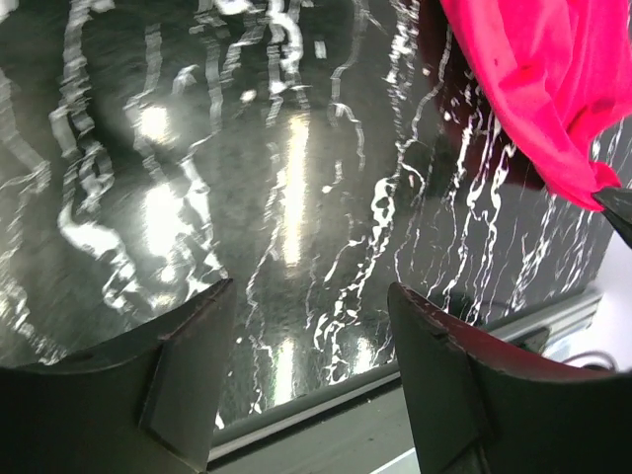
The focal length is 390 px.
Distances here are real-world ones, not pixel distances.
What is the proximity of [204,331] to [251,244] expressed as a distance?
16.5 cm

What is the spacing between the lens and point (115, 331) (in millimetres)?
238

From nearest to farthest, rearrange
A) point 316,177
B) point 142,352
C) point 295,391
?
point 142,352, point 316,177, point 295,391

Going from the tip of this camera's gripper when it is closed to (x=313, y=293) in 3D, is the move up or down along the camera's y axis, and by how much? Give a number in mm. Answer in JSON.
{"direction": "down", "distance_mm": 25}

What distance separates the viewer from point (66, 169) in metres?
0.20

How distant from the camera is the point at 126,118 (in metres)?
0.20

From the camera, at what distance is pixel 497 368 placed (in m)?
0.07

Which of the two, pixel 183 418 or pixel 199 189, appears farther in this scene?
pixel 199 189

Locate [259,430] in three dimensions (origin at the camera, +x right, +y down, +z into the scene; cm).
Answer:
(-5.2, 17.0, 34.3)

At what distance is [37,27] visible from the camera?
17.1 cm

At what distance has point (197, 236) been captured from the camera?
24.7 centimetres

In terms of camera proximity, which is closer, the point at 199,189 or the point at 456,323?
the point at 456,323

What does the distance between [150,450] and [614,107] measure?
22.06 inches

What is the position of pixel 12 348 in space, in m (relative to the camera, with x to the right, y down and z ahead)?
(-0.167, 0.059, 0.209)

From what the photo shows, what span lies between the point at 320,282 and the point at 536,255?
36.7cm

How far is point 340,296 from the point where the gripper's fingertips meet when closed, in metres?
0.19

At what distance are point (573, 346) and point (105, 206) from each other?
0.87 metres

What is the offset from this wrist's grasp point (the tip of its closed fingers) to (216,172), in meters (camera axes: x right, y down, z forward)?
(-0.061, -0.062, 0.091)

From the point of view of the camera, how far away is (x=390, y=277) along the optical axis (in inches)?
14.54

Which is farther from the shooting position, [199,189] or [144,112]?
[199,189]

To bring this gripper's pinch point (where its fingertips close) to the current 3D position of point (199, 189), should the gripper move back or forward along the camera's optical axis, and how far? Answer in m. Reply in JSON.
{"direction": "forward", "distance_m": 0.088}

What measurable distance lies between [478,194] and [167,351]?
1.268 ft

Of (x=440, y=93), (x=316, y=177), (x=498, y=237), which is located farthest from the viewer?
(x=498, y=237)

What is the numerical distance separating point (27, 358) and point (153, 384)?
195 mm

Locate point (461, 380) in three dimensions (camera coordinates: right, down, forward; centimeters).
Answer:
(2.9, 2.8, 7.7)

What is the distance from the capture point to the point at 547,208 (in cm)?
50.1

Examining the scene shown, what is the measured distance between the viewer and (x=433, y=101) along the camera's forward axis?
1.057ft
